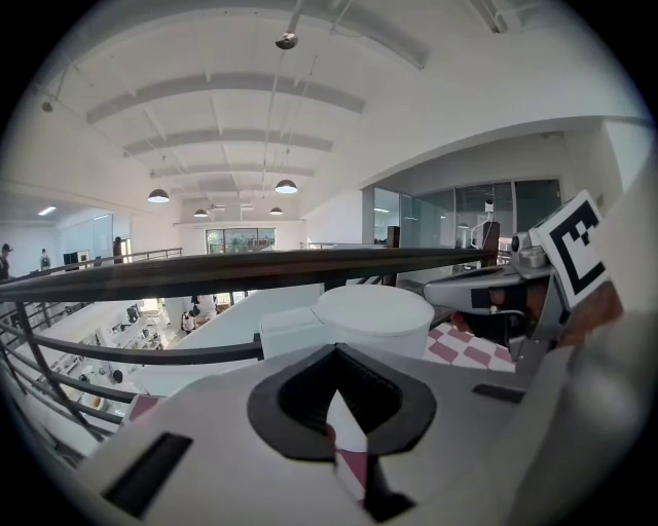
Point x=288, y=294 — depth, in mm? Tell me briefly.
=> From the lens, point x=288, y=294 is about 1874 mm away.
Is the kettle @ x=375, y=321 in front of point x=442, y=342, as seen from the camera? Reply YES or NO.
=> YES
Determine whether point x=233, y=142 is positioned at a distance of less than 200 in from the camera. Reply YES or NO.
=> YES
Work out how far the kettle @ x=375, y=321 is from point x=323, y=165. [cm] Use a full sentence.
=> In the real scene, the kettle @ x=375, y=321 and point x=323, y=165 are separated by 510.9 cm, point to point.
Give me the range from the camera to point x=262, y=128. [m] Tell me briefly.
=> In camera coordinates, point x=262, y=128 has a depth of 2.806 m.
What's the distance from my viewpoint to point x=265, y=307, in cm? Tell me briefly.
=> Point x=265, y=307 sits 180.0 cm from the camera.
